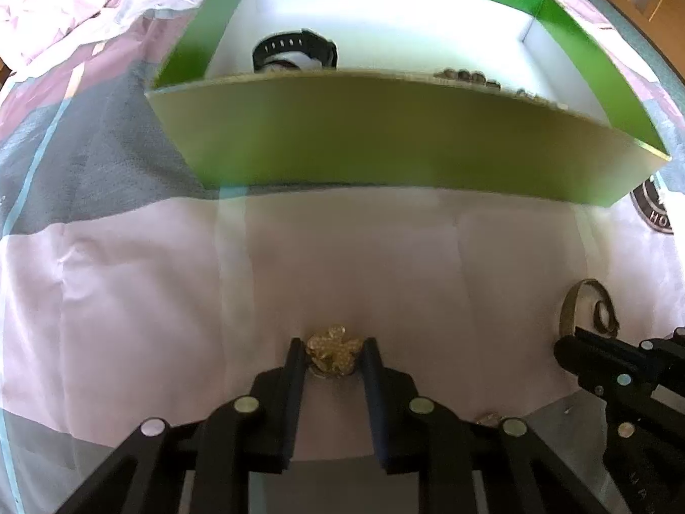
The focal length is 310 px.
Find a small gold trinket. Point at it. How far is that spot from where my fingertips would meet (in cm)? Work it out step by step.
Where the fingertips would meet: at (331, 349), depth ≈ 13.1 cm
Small gold trinket: at (332, 353), depth ≈ 11.7 cm
Ahead = object depth − fingertip depth = 11.7 − 13.1 = -1.4 cm
Right of the fingertips ≈ 0.0 cm
Down from the fingertips ≈ -0.2 cm
Distance = √(ahead² + right² + down²) = √((-1.4)² + 0.0² + (-0.2)²) = 1.4 cm
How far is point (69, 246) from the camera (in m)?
0.138
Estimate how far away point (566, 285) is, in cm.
13.8
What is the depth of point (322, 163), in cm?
13.5
